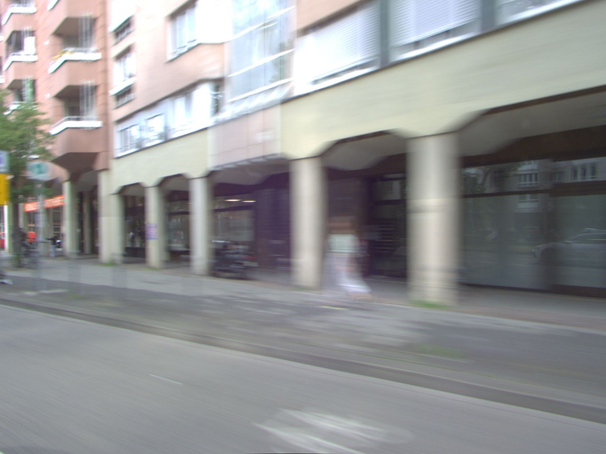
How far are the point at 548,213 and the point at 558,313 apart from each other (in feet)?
8.77

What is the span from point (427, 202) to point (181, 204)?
14.5 m

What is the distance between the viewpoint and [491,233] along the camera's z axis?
9042mm

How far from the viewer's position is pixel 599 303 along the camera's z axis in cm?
729

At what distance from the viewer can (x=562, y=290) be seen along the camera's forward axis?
8099 mm

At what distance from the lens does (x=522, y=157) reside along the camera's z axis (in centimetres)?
860

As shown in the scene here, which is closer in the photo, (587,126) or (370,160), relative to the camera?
(587,126)

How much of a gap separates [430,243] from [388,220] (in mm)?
4204

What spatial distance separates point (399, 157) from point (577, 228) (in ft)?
13.9

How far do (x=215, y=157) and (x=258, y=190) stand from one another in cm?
282

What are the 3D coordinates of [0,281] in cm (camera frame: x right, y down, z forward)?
(-849, 147, 1011)

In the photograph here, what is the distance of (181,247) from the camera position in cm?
1764

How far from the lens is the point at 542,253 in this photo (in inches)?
330

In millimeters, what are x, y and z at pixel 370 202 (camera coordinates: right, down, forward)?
(2042, -706, 11303)

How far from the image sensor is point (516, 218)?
871 cm

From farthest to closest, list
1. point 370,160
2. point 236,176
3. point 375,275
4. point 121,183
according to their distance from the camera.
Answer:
point 121,183 > point 236,176 > point 375,275 > point 370,160

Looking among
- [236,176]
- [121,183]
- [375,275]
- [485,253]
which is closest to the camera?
[485,253]

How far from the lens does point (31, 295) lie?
28.1 feet

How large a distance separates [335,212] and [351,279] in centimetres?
482

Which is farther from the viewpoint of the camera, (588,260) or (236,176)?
(236,176)

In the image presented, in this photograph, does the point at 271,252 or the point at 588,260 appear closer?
the point at 588,260

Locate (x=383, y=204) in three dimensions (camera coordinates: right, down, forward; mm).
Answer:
(2424, -646, 11419)

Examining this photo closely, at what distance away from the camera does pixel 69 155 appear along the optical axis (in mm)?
17015
